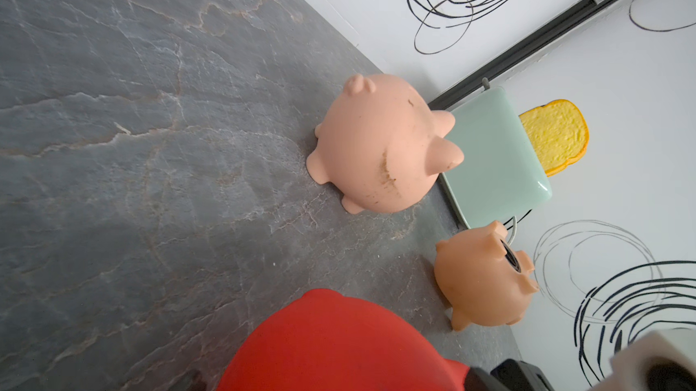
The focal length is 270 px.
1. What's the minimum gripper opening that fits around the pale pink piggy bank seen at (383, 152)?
10.6 centimeters
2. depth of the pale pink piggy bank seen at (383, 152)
20.8 centimeters
